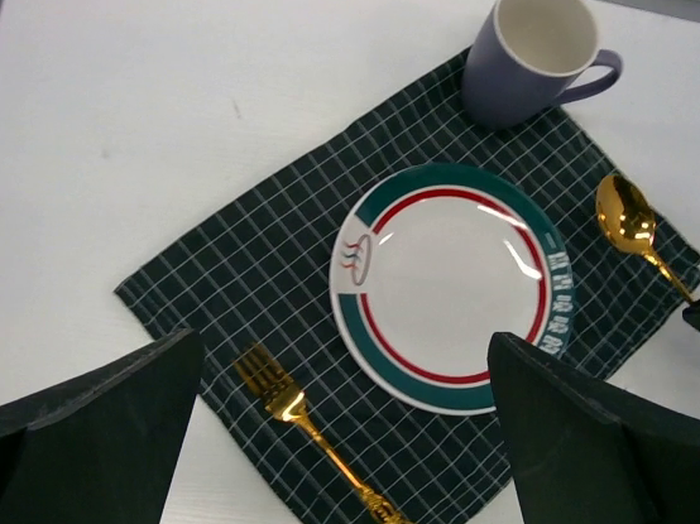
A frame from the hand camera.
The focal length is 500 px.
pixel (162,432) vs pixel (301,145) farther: pixel (301,145)
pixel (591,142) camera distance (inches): 17.7
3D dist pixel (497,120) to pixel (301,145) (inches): 6.6
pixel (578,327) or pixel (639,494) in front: pixel (639,494)
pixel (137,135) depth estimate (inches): 15.6
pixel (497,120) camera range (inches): 16.5
